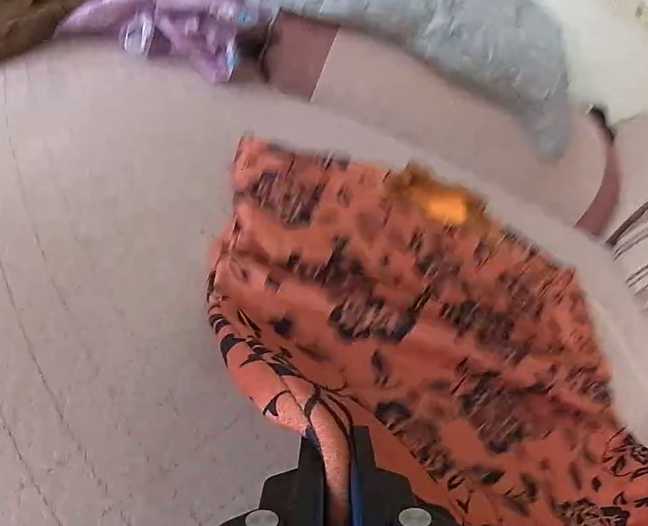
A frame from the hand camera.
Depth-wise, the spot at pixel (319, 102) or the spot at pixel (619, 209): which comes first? The spot at pixel (319, 102).
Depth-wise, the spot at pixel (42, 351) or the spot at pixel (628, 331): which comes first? The spot at pixel (42, 351).
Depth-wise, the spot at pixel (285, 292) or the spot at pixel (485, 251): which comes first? The spot at pixel (285, 292).
